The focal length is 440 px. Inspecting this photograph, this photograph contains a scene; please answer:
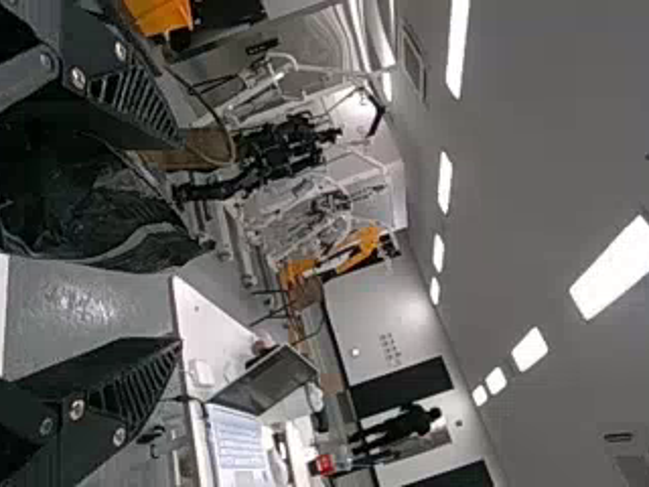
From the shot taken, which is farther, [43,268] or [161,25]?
[43,268]

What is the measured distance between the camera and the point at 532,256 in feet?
13.377

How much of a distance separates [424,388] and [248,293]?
205.66 inches

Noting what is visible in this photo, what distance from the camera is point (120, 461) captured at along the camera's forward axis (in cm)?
103.5

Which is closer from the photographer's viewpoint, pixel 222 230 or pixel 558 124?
pixel 558 124

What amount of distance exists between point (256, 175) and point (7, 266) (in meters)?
2.933

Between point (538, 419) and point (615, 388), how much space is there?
2.362m

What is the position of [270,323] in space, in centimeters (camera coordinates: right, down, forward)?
(-62.1, 92.5, 511.0)

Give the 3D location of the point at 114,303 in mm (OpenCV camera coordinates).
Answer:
(-1046, 298, 2203)

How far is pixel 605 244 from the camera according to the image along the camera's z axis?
2.865 metres

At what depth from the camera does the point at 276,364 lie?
111.3 cm

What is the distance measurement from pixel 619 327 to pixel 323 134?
2.508 m

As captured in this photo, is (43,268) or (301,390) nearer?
(301,390)

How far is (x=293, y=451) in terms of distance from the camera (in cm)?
156.2

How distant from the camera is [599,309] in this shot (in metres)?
3.067

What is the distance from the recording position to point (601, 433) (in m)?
3.829

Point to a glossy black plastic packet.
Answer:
(45, 193)

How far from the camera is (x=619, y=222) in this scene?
2.648 m
